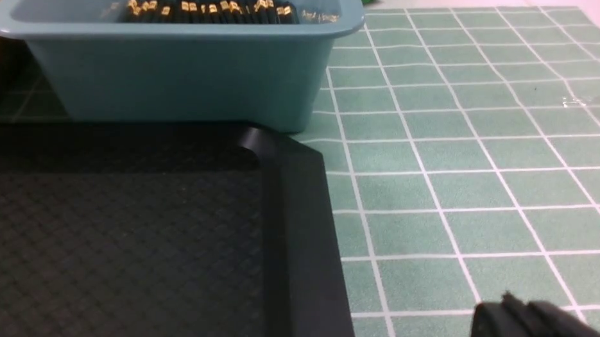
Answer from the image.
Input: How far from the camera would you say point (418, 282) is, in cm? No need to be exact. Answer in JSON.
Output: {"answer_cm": 29}
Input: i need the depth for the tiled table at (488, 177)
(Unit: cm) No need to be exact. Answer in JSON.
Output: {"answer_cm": 36}
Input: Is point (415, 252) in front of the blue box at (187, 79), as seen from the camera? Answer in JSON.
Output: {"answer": true}
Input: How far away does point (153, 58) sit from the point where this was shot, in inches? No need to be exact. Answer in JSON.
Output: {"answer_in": 14}
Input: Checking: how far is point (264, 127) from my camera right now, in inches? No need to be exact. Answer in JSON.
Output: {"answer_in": 15}
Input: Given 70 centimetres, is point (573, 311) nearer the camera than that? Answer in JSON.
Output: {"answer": true}
